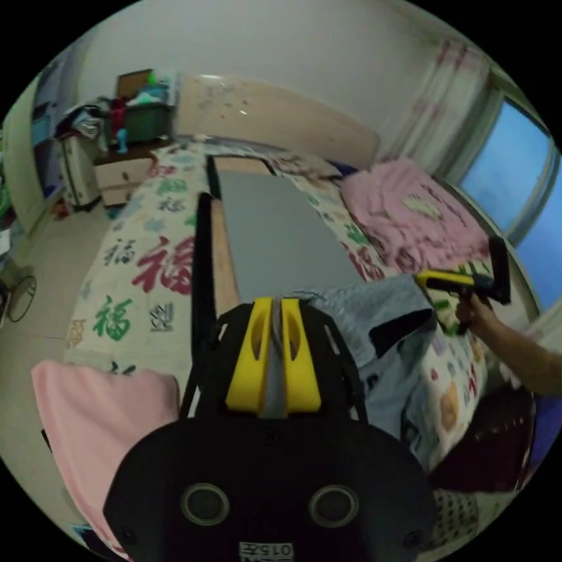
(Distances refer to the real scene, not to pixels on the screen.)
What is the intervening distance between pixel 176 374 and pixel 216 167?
4.341 feet

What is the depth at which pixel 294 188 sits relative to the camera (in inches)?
47.63

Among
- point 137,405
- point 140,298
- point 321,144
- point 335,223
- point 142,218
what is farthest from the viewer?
point 321,144

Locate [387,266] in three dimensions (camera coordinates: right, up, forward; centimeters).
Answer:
(61.9, 9.3, 96.3)

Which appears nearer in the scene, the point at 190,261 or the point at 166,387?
the point at 166,387

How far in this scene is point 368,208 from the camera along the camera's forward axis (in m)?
1.16

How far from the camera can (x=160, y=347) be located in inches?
14.16

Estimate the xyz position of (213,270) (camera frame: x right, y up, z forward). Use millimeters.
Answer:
(-213, 36, 552)

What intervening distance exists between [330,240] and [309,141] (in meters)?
1.83

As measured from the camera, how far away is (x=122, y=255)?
1.593ft

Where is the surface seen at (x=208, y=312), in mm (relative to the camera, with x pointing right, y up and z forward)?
(-194, -82, 458)

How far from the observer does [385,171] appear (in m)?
1.22

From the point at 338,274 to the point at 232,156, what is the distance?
1.39 m

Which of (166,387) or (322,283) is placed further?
(322,283)

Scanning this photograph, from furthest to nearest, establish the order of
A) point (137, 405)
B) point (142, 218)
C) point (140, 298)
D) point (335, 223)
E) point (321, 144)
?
point (321, 144) > point (335, 223) > point (142, 218) > point (140, 298) > point (137, 405)

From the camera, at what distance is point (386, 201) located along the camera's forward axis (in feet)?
3.60

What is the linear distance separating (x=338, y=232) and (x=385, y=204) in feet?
1.56

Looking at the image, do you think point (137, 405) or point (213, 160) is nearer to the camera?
point (137, 405)

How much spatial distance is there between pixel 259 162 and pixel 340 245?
113.3 cm

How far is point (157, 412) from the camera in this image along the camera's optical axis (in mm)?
223

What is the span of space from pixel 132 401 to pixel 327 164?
6.975 ft

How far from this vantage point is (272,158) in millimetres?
1494

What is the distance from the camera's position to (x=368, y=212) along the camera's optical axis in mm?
1151
